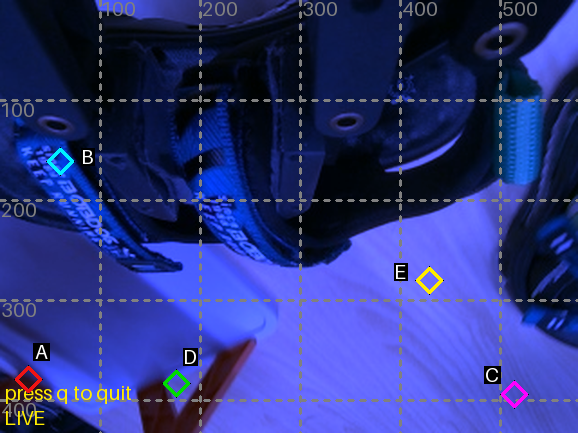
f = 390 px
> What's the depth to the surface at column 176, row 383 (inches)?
14.8 inches
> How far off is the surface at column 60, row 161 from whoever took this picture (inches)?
3.6 inches
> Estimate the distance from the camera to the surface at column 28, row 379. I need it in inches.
14.1 inches
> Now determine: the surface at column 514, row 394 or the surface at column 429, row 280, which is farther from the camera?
the surface at column 514, row 394
